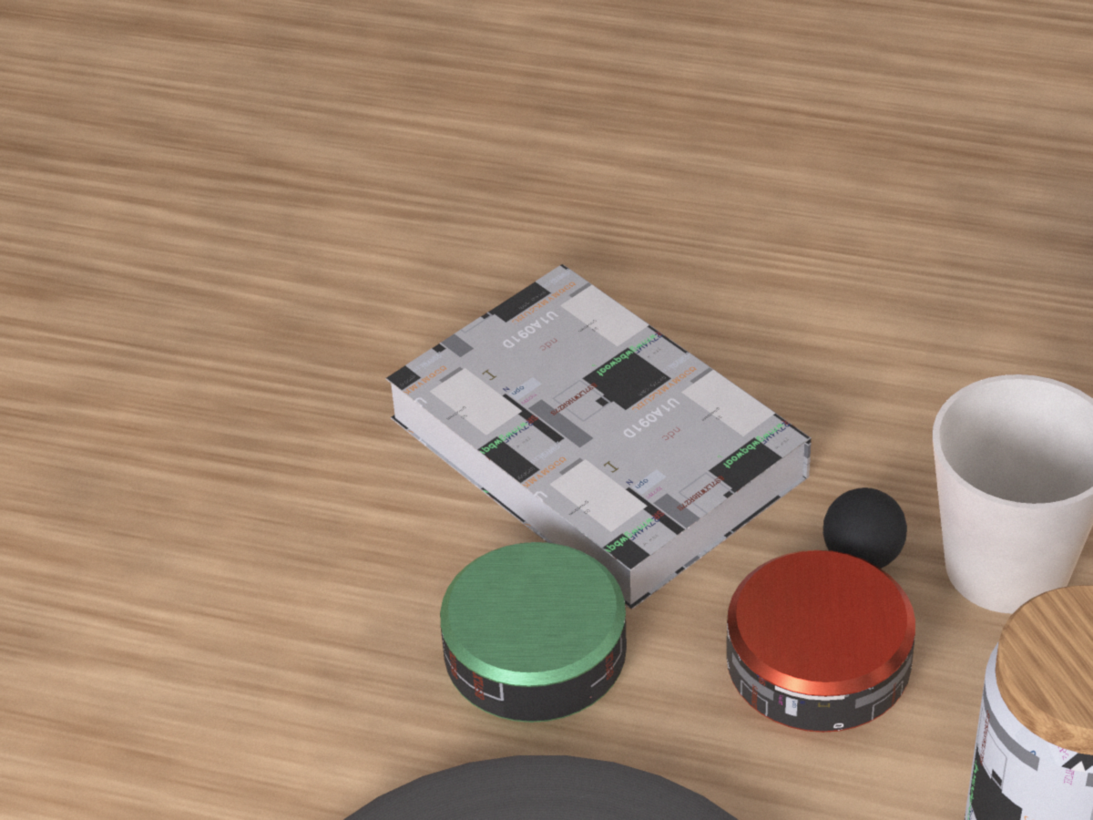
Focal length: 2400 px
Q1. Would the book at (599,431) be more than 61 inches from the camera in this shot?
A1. nope

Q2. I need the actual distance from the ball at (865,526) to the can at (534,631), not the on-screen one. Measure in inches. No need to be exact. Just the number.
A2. 7

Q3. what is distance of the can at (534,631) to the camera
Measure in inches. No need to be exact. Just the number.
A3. 43

